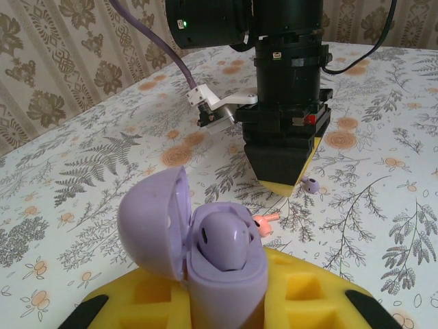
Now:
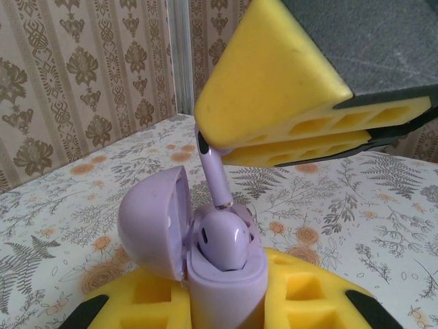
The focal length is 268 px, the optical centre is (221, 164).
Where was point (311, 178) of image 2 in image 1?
[357, 79]
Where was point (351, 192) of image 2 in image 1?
[397, 88]
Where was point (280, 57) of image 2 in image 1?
out of view
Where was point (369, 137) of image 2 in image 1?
moved
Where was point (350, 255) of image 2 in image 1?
[386, 136]
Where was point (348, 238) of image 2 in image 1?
[387, 124]
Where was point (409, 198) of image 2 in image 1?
out of view
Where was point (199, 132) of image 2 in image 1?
moved
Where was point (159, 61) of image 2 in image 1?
out of view
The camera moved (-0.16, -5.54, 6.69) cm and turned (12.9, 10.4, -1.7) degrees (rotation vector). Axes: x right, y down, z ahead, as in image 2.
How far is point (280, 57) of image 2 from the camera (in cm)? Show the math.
In image 1: out of view, so can't triangulate
Depth by eye ≈ 6.1 cm
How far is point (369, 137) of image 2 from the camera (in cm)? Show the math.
In image 1: it moved, so can't triangulate
Depth by eye ≈ 9.9 cm
